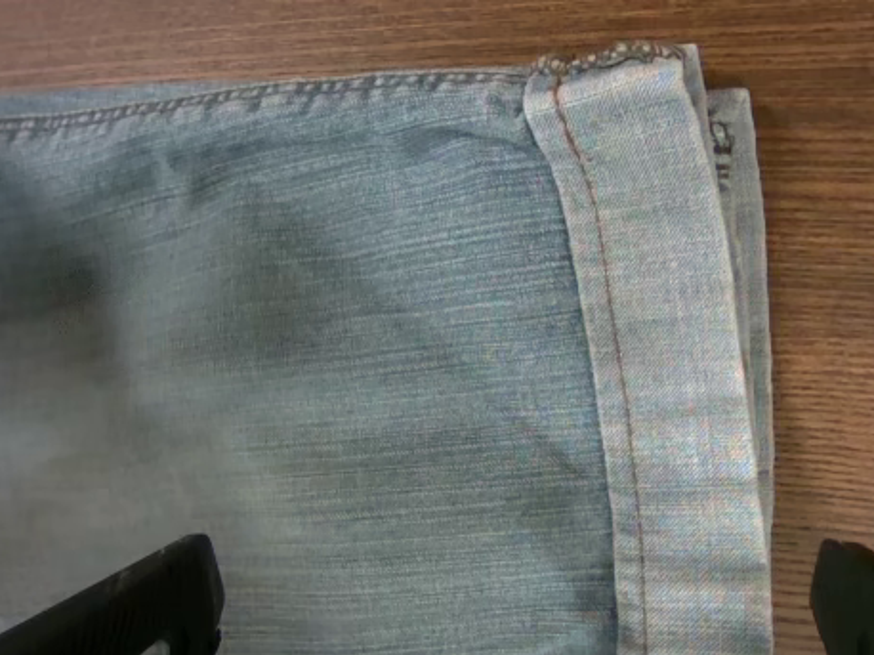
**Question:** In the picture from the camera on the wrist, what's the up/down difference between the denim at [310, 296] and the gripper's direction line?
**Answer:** Moving 1.1 centimeters up aligns it.

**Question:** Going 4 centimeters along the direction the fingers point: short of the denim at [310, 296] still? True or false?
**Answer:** true

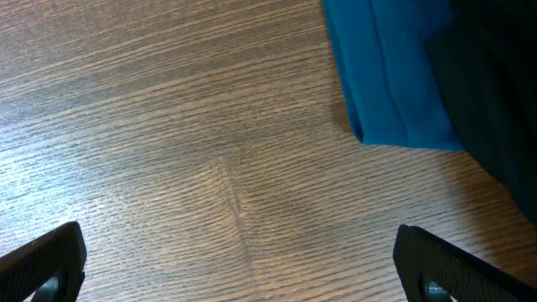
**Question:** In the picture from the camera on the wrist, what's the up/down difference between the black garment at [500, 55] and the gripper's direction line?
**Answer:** Moving 4.0 centimeters up aligns it.

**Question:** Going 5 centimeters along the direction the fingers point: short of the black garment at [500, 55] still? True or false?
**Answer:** true

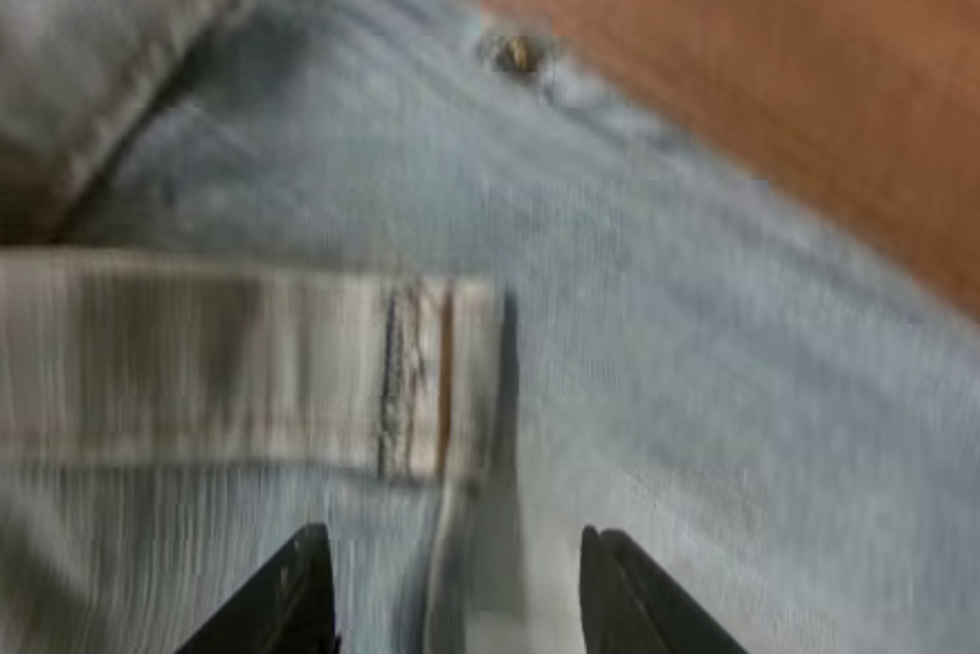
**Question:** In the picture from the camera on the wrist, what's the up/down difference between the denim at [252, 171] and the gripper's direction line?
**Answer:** Moving 3.1 centimeters up aligns it.

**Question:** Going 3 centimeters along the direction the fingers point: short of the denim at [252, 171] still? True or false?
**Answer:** true

